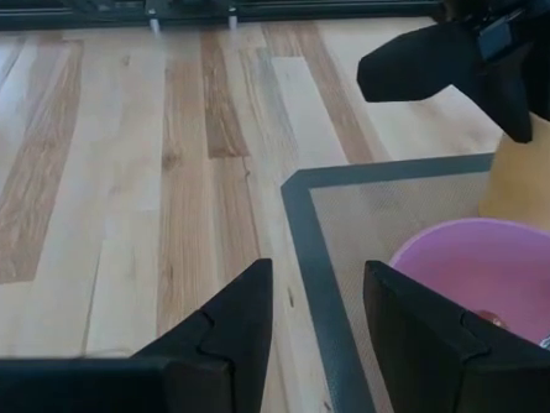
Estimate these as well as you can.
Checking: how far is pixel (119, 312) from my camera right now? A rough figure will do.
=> It's 0.28 meters away.
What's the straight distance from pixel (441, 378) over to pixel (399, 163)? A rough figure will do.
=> I'd say 0.34 meters.
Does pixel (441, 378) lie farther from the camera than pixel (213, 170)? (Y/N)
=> N
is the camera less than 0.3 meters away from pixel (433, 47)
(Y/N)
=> Y
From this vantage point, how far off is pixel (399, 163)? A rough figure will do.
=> It's 0.39 meters away.
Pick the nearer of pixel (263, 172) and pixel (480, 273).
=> I'd say pixel (480, 273).
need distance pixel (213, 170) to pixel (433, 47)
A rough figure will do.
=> About 0.22 meters apart.
